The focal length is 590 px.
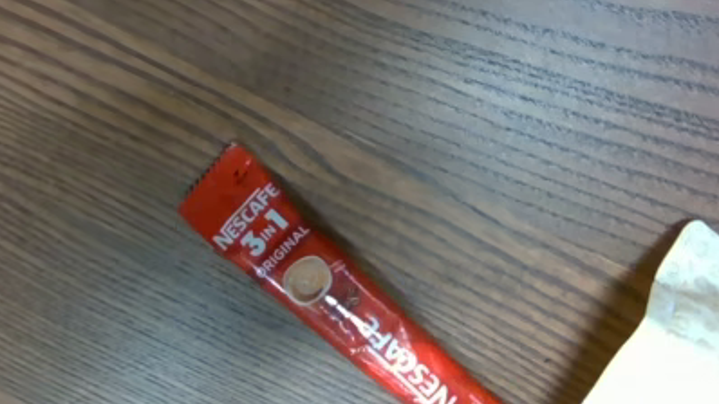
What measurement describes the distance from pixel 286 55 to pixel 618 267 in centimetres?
14.1

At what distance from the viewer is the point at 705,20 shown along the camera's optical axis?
20.5 centimetres

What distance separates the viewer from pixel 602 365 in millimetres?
231

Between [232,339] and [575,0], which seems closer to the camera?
[575,0]

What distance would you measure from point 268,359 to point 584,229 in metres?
0.127

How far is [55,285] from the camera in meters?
0.219

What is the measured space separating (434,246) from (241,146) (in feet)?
0.259

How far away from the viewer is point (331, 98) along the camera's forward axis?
20.7cm

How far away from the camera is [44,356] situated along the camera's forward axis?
0.226 metres

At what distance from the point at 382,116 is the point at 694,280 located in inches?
4.78

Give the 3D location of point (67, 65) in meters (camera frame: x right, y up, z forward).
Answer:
(-0.104, 0.049, 0.202)

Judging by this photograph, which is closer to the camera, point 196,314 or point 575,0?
point 575,0

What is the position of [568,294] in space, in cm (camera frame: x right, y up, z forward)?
(7.6, -3.5, 22.4)

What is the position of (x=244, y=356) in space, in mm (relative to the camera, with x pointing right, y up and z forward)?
(-46, -62, 227)

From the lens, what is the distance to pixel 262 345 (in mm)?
226

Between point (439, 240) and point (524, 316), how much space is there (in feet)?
0.145

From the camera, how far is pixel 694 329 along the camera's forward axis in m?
0.203

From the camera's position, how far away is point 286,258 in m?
0.208

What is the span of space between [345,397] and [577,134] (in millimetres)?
130

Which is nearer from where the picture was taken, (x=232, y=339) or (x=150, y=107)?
(x=150, y=107)

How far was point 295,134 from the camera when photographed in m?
0.209
